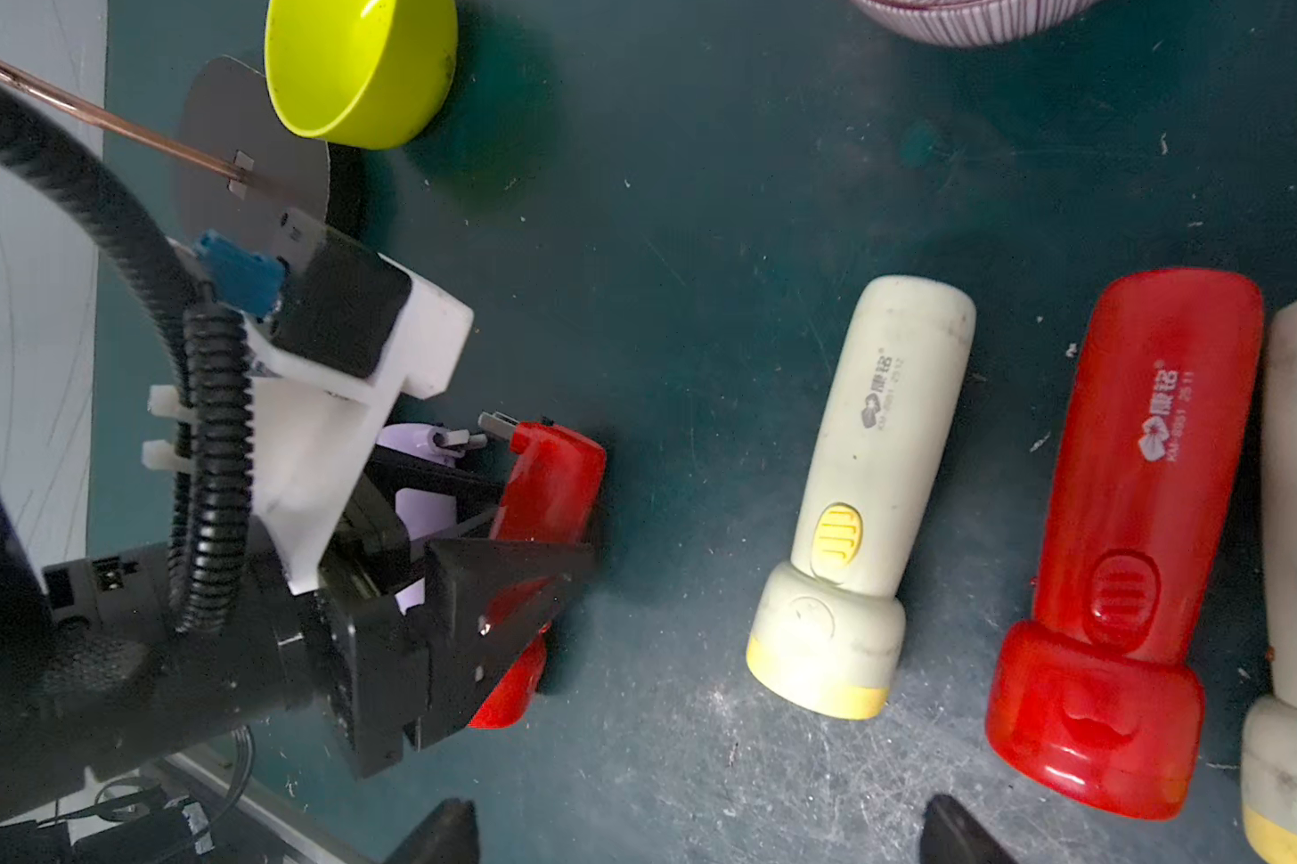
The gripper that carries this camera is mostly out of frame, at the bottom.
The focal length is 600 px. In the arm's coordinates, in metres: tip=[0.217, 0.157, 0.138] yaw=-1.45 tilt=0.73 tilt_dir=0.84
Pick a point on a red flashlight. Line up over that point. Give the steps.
Red flashlight: at (1097, 692)
Spot straight below the gripper: (850, 698)
Offset right in the picture ≈ 0.060 m
Offset up in the picture ≈ 0.010 m
Picture right, in the arm's axes = (cos(yaw), sin(yaw)) = (cos(-1.45), sin(-1.45)) = (0.121, -0.993)
Picture up, in the arm's axes = (-sin(yaw), cos(yaw)) = (0.993, 0.121)
Move = offset right × picture right + offset up × picture up = 0.060 × (0.121, -0.993) + 0.010 × (0.993, 0.121) = (0.017, -0.058) m
Goal = tip + move = (0.217, 0.157) + (0.017, -0.058) = (0.234, 0.099) m
Distance to move = √(0.017² + (-0.058)²) = 0.060 m
Lined up before moving (within 0.02 m)? 0.060 ≥ 0.02, so no
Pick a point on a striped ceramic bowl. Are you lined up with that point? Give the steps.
Striped ceramic bowl: at (1015, 12)
Spot straight below the gripper: (850, 698)
Offset right in the picture ≈ 0.046 m
Offset up in the picture ≈ 0.170 m
Picture right, in the arm's axes = (cos(yaw), sin(yaw)) = (cos(-1.45), sin(-1.45)) = (0.121, -0.993)
Picture up, in the arm's axes = (-sin(yaw), cos(yaw)) = (0.993, 0.121)
Move = offset right × picture right + offset up × picture up = 0.046 × (0.121, -0.993) + 0.170 × (0.993, 0.121) = (0.174, -0.025) m
Goal = tip + move = (0.217, 0.157) + (0.174, -0.025) = (0.391, 0.132) m
Distance to move = √(0.174² + (-0.025)²) = 0.176 m
Lined up (within 0.02 m)? 0.176 ≥ 0.02, so no
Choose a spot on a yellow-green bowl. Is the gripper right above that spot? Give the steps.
Yellow-green bowl: at (361, 31)
Spot straight below the gripper: (850, 698)
Offset right in the picture ≈ -0.271 m
Offset up in the picture ≈ 0.303 m
Picture right, in the arm's axes = (cos(yaw), sin(yaw)) = (cos(-1.45), sin(-1.45)) = (0.121, -0.993)
Picture up, in the arm's axes = (-sin(yaw), cos(yaw)) = (0.993, 0.121)
Move = offset right × picture right + offset up × picture up = -0.271 × (0.121, -0.993) + 0.303 × (0.993, 0.121) = (0.268, 0.306) m
Goal = tip + move = (0.217, 0.157) + (0.268, 0.306) = (0.485, 0.463) m
Distance to move = √(0.268² + 0.306²) = 0.407 m
Lined up (within 0.02 m)? 0.407 ≥ 0.02, so no
